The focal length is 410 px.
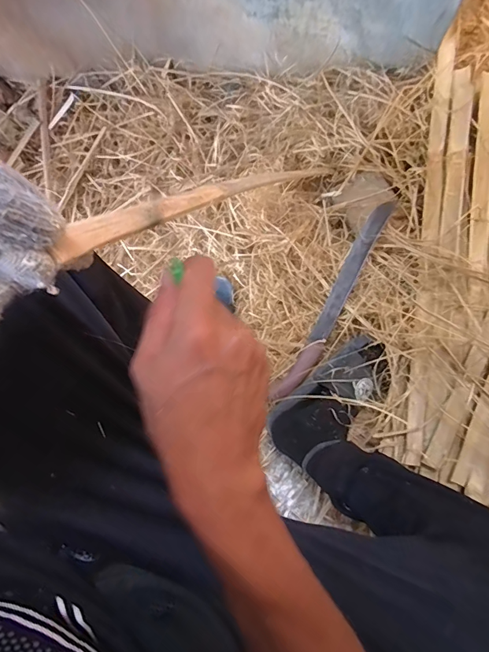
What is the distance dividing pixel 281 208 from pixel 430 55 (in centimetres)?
40.2

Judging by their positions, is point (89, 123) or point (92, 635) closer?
point (92, 635)

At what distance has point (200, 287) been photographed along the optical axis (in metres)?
0.22

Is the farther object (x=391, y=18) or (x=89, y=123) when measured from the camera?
(x=89, y=123)

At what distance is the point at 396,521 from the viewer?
51.8 cm

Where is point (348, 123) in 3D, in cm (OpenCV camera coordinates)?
(20.1, -39.0, 79.0)

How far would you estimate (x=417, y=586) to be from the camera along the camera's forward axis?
13.92 inches

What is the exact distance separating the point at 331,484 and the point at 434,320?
324 millimetres

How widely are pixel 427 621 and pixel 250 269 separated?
576 mm

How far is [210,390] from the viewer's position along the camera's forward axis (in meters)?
0.22

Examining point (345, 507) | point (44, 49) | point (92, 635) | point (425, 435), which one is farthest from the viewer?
point (44, 49)

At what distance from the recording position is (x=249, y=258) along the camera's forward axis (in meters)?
0.78

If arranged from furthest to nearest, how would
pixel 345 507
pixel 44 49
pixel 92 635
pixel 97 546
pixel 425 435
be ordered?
pixel 44 49 → pixel 425 435 → pixel 345 507 → pixel 97 546 → pixel 92 635

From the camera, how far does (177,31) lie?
2.552ft

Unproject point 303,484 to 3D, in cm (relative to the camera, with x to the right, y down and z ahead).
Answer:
(10.5, 28.3, 73.3)

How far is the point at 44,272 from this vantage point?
0.517 ft

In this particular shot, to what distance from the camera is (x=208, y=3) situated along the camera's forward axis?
717mm

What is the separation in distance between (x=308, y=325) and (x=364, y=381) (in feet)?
0.46

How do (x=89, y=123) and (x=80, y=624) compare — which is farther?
(x=89, y=123)

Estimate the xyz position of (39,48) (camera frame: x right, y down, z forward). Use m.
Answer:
(-0.419, -0.566, 0.836)

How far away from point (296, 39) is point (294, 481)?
0.81 meters

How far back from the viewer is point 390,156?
30.58 inches

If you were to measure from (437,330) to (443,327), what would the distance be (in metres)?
0.01
